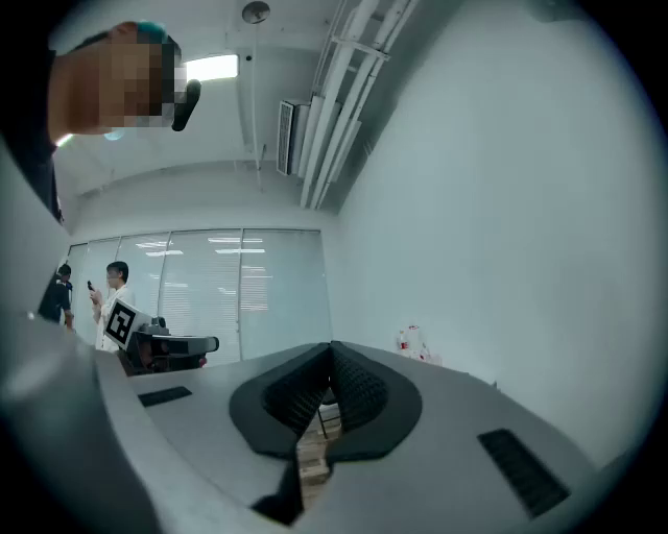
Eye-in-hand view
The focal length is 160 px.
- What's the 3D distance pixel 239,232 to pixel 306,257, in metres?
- roughly 1.02 m
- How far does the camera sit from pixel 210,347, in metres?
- roughly 0.19 m
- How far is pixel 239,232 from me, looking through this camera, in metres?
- roughly 2.00 m
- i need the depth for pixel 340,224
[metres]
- roughly 2.37 m
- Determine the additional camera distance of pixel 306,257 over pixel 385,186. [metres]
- roughly 0.87 m
